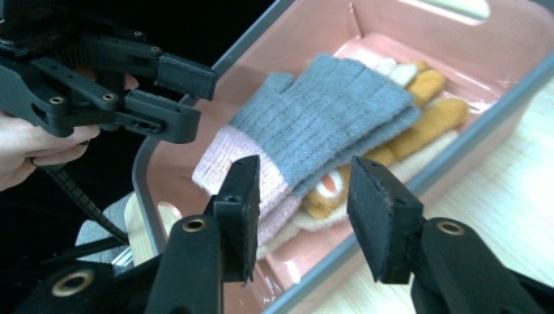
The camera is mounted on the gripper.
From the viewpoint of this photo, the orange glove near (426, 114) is 207 mm away.
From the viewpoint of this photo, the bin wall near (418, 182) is 131 mm away.
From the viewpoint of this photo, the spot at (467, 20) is 190 mm away.
